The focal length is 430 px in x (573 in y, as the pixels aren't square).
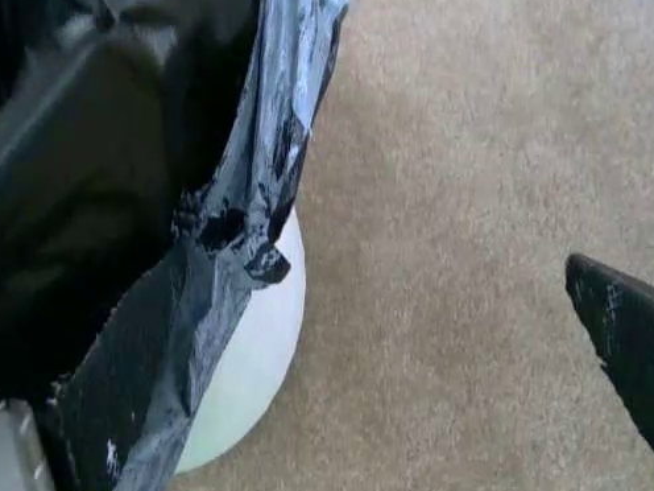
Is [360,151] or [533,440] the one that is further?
[360,151]

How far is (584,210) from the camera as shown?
33.2cm

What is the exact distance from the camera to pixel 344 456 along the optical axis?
302 millimetres

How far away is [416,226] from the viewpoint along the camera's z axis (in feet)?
1.132

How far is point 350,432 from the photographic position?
1.005ft

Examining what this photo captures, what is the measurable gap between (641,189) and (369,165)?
0.694ft

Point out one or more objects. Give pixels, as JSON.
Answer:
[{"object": "bag", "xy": [211, 196]}, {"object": "bin", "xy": [252, 360]}]

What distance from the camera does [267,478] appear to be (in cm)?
30.5

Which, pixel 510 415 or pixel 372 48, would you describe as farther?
pixel 372 48

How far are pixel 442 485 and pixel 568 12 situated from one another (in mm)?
325

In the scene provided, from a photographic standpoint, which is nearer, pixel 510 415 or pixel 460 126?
pixel 510 415

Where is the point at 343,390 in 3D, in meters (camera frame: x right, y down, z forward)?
(0.012, 0.080, 0.316)

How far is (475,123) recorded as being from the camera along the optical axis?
0.365 m

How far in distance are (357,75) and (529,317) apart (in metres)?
0.213

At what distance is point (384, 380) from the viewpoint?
0.314 metres

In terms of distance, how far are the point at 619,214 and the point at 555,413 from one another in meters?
0.129

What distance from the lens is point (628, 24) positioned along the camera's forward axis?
373 millimetres

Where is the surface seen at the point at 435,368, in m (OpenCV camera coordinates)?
(0.079, 0.067, 0.312)
